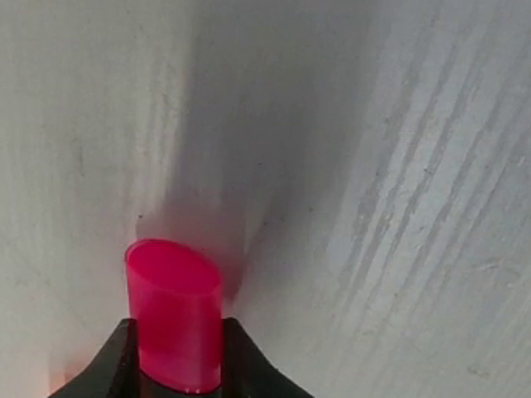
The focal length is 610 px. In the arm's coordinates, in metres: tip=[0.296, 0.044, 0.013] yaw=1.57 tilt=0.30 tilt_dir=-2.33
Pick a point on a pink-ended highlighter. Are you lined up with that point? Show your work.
Pink-ended highlighter: pixel (174, 285)
Where the gripper would land: (183, 321)
Offset right in the picture ≈ -0.001 m
Offset up in the picture ≈ 0.016 m
Picture right, in the arm's axes = (cos(yaw), sin(yaw)) = (cos(1.57), sin(1.57)) = (0.001, 1.000)
Picture up, in the arm's axes = (-sin(yaw), cos(yaw)) = (-1.000, 0.001)
Move = offset right × picture right + offset up × picture up = -0.001 × (0.001, 1.000) + 0.016 × (-1.000, 0.001) = (-0.016, -0.001) m
New position = tip + move = (0.296, 0.044) + (-0.016, -0.001) = (0.280, 0.043) m
Length of the move = √((-0.016)² + (-0.001)²) = 0.016 m
Lined up (within 0.02 m)? 0.016 < 0.02, so yes
